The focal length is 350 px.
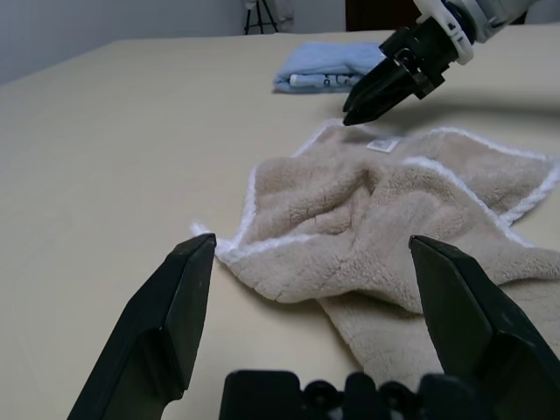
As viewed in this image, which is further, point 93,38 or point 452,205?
point 93,38

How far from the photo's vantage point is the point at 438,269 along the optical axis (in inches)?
3.97

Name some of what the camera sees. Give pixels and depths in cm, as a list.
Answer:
- folded light-blue towel (325, 66): 49.3 cm

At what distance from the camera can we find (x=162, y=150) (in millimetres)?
430

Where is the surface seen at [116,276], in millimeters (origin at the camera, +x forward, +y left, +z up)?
(268, 128, -50)

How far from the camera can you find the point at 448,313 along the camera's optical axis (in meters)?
0.093

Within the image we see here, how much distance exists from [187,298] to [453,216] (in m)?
0.188

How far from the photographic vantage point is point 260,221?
278 millimetres

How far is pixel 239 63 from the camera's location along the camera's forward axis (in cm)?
69.7

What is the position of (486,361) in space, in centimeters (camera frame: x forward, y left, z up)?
(7.7, -4.6, -3.4)

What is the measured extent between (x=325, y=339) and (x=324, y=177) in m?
0.140

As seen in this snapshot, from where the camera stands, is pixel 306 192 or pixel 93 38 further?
pixel 93 38

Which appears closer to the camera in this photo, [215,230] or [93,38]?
[215,230]

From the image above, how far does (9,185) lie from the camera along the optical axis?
415 millimetres

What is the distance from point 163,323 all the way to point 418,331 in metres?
0.160

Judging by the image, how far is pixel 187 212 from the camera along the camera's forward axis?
1.057 feet

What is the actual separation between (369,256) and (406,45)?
24.9 centimetres

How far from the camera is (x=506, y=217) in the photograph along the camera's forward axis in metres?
0.255
